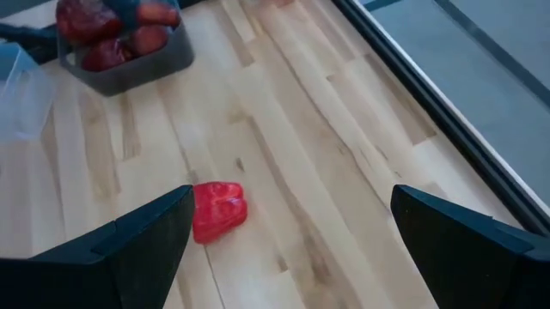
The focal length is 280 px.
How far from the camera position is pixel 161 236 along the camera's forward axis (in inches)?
3.21

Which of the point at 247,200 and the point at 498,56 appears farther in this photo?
the point at 498,56

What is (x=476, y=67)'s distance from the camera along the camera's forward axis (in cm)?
144.1

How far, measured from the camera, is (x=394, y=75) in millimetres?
440

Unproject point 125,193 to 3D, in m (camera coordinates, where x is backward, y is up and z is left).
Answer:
(-0.405, -0.056, 0.215)

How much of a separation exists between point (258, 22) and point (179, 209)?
509 millimetres

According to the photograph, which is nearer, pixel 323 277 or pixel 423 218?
pixel 423 218

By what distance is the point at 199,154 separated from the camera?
0.419 meters

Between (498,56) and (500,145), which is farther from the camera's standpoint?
(498,56)

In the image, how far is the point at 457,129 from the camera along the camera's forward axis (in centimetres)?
37.9

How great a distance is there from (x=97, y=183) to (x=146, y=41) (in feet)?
0.765

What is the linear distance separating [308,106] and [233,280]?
0.879 feet

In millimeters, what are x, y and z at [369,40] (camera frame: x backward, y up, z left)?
(-470, 193, -160)

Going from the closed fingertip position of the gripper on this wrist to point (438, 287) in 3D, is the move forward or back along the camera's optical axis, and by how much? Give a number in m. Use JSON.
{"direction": "back", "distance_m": 0.026}

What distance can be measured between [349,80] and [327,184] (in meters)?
0.179

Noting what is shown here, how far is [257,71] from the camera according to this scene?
1.555 ft

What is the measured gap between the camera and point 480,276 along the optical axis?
68mm

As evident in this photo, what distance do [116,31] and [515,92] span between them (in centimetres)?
170.8

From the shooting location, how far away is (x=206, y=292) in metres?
0.340

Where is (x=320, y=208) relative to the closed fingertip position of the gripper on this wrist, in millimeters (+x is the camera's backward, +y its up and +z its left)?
(-259, -51, -50)

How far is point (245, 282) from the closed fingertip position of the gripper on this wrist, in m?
0.273

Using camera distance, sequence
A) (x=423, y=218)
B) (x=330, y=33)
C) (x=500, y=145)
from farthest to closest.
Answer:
(x=500, y=145) → (x=330, y=33) → (x=423, y=218)

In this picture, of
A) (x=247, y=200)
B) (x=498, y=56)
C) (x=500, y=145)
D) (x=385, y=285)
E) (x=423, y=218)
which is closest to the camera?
(x=423, y=218)

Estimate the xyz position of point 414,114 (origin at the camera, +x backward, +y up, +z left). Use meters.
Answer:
(-0.408, 0.059, -0.206)

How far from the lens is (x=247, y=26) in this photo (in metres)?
0.524

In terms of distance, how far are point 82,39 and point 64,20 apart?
3.4 cm

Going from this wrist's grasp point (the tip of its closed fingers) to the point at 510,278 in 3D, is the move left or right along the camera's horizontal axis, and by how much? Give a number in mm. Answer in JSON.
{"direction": "right", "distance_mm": 41}
